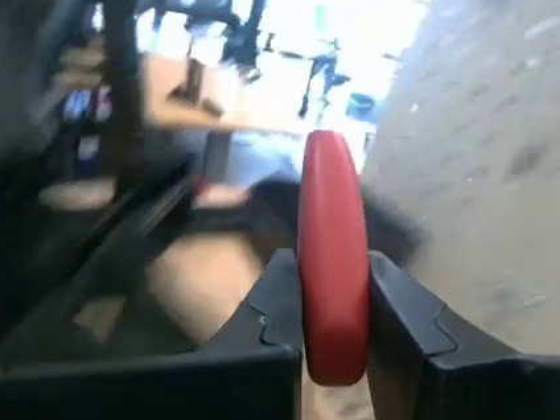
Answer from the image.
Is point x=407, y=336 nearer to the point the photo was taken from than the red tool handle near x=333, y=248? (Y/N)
Y
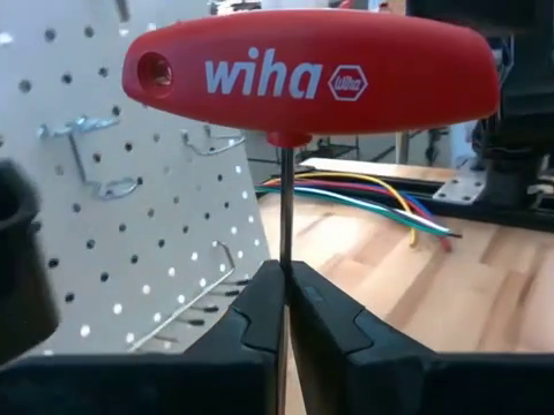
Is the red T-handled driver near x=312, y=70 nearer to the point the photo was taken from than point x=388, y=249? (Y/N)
Y
